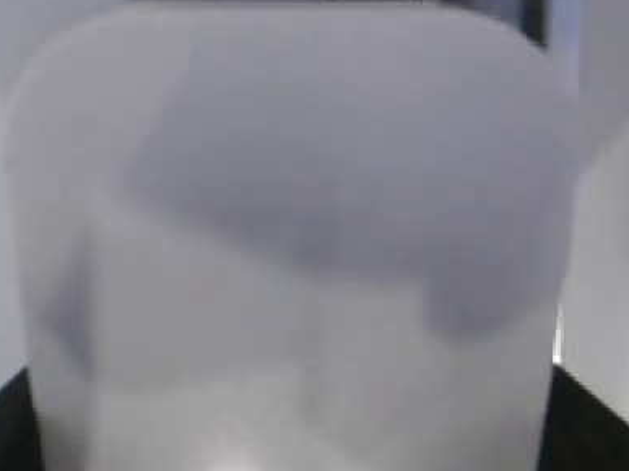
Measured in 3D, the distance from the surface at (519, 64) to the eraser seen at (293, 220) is 3 cm.
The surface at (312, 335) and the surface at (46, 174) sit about 4 cm from each other.
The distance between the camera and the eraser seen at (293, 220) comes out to 9 cm.
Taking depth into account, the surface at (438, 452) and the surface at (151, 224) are 5 cm apart.
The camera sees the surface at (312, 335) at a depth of 10 cm.
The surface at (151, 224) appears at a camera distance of 9 cm.
